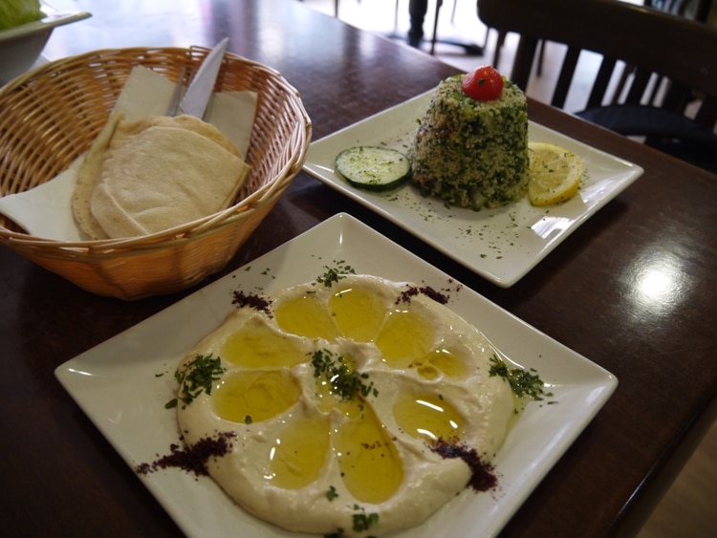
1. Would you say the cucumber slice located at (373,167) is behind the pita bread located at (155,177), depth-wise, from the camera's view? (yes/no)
yes
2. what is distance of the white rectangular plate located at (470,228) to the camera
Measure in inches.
around 18.2 inches
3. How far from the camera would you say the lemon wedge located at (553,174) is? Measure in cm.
around 49.5 centimetres
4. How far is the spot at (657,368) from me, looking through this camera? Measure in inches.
around 15.1 inches
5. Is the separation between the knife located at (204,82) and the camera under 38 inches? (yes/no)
yes
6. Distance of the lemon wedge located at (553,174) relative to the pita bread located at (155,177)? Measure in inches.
around 10.2 inches
